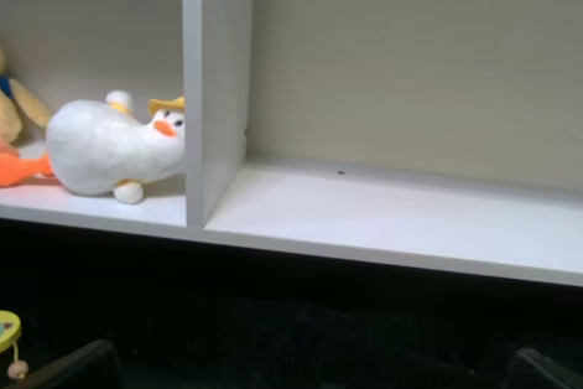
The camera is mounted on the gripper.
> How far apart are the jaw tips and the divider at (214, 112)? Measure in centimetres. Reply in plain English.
My estimate: 24.9 cm.
